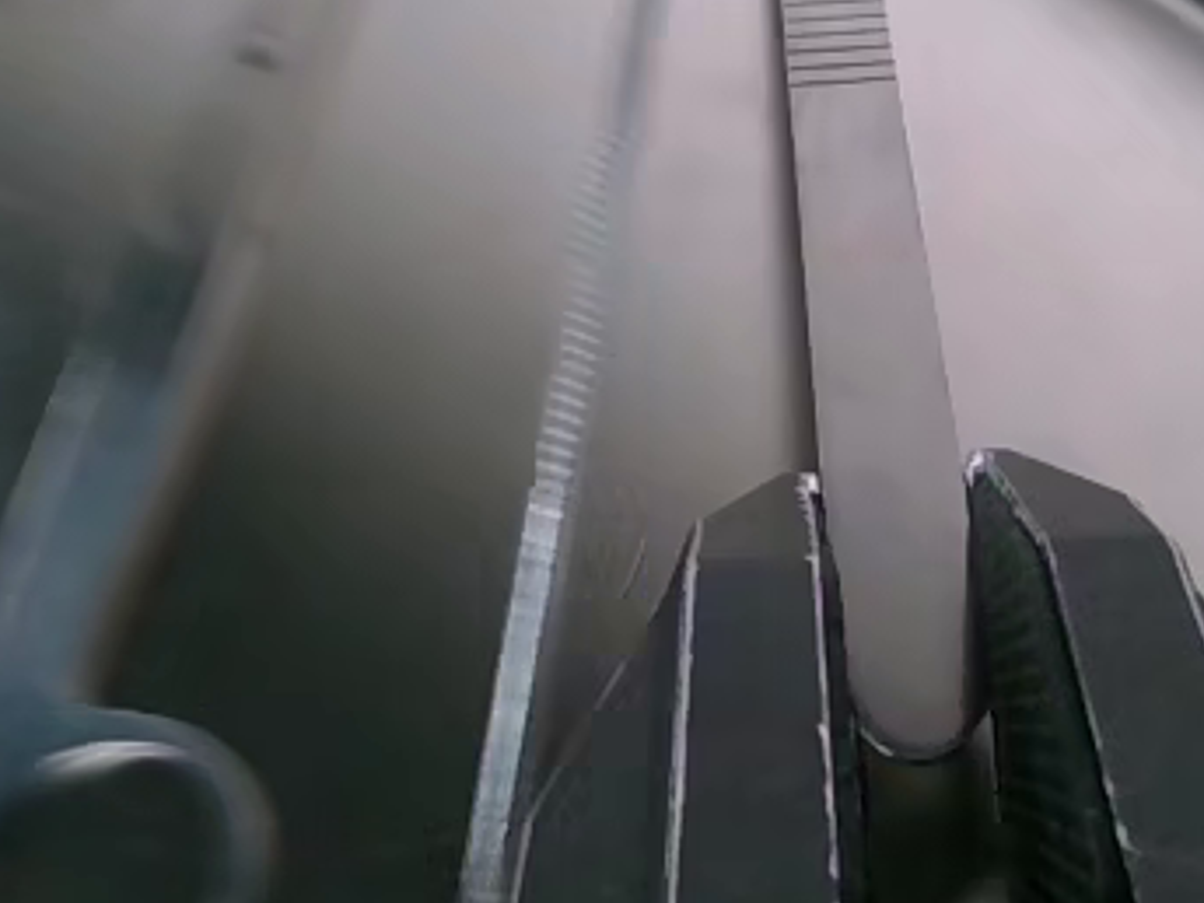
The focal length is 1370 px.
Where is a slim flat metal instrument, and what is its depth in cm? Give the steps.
Pixel: (831, 117)
Opposite edges: (798, 219), (920, 204)
Apparent size = √((920 - 798)² + (219 - 204)²) = 123 px
Physical size ≈ 1.0 cm
Depth = focal length × physical size / apparent size = 1370 × 1.0 / 123 = 11.1 cm
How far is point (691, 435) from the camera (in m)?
0.119
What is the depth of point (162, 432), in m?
0.116
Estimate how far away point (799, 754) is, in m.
0.065
